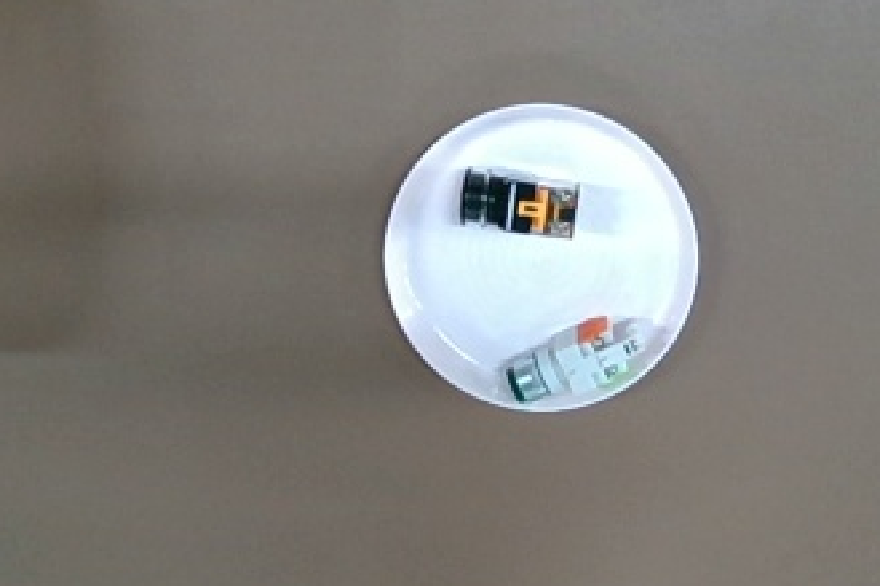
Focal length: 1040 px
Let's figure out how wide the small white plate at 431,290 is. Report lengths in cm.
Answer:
18.7 centimeters or so.
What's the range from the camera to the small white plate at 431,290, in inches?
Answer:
Approximately 24.8 inches.
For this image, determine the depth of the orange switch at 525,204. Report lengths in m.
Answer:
I'd estimate 0.581 meters.
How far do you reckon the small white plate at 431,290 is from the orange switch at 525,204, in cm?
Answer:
Approximately 9.0 centimeters.
